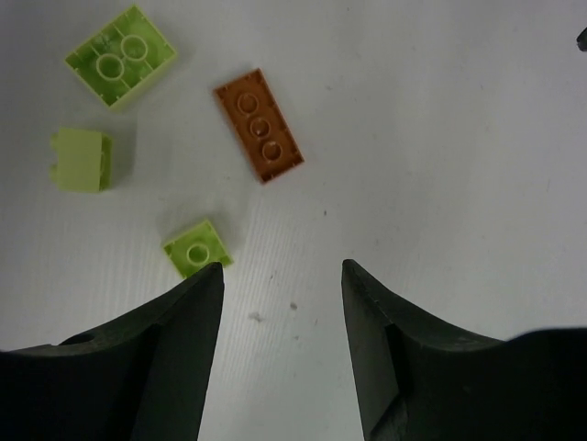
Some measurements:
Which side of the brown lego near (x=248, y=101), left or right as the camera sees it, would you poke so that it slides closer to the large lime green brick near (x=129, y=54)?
right
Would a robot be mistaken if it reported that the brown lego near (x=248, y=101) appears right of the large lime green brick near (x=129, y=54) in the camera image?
no
